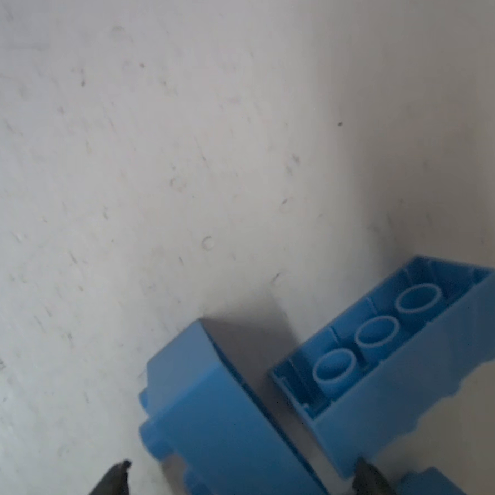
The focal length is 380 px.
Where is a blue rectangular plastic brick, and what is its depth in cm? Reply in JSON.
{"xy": [395, 354], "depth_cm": 9.4}
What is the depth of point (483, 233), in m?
0.14
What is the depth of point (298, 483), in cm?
9.2
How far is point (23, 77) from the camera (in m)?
0.09
